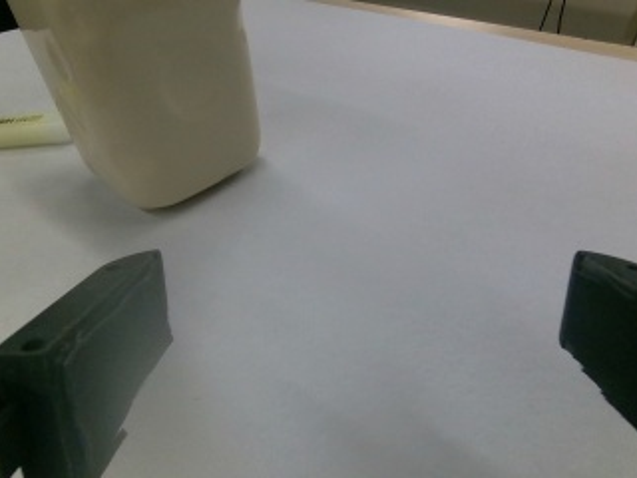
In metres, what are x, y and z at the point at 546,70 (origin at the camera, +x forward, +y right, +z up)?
(0.324, 0.173, 0.128)

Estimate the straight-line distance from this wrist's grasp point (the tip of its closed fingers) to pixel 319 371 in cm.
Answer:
5.4

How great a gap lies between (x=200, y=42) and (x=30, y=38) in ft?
0.24

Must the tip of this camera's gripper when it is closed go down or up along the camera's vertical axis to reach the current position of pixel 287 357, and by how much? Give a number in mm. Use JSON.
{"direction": "down", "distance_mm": 36}

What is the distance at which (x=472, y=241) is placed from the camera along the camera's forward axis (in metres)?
0.19

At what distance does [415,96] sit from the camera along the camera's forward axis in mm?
302

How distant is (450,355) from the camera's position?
0.493 feet

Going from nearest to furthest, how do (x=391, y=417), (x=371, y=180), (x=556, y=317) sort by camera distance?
(x=391, y=417), (x=556, y=317), (x=371, y=180)

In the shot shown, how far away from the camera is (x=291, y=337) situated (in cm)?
15.9

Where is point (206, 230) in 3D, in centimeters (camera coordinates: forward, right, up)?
(20.7, -5.4, 0.4)

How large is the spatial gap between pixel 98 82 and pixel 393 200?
5.45 inches

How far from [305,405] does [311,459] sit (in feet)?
0.06

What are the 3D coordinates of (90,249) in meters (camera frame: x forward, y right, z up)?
(0.201, -0.105, -0.005)

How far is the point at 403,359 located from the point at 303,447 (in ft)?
0.15

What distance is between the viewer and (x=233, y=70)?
0.20 meters

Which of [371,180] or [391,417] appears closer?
[391,417]

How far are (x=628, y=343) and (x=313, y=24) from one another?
0.44 metres

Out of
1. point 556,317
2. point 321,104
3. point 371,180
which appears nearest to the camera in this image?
point 556,317

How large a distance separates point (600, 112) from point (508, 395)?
0.22m

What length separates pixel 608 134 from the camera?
25.4 cm

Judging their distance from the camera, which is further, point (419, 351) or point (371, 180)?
point (371, 180)

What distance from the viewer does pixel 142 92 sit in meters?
0.17

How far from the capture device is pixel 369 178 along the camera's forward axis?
0.761 feet

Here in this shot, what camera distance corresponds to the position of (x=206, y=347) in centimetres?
15.8

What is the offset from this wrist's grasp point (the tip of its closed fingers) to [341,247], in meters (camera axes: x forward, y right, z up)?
(0.081, 0.000, 0.002)

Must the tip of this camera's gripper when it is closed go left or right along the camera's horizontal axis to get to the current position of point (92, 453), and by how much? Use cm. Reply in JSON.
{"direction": "left", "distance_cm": 4.4}

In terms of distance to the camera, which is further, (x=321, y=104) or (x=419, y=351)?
(x=321, y=104)
